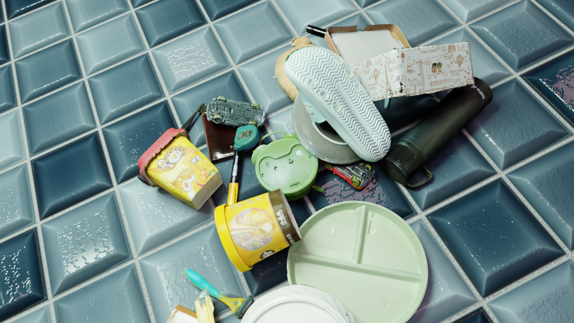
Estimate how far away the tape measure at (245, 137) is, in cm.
81.3
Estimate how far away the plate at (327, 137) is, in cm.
77.1
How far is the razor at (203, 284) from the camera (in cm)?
70.2
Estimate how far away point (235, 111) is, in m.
0.829
